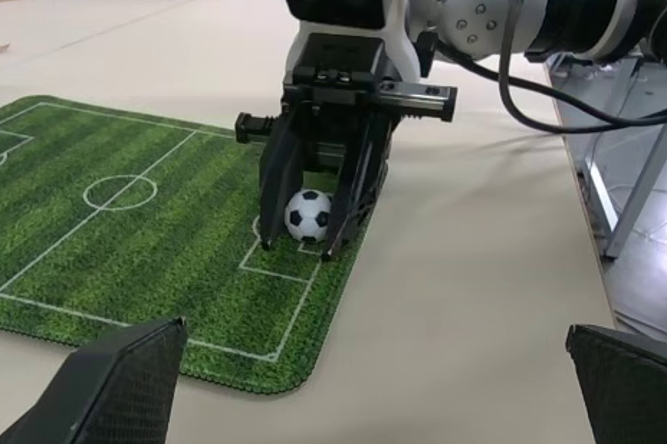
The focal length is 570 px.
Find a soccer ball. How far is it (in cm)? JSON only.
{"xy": [308, 213], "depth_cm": 24.0}
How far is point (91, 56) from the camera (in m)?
0.443
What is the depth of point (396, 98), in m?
0.244
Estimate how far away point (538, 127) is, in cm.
39.0
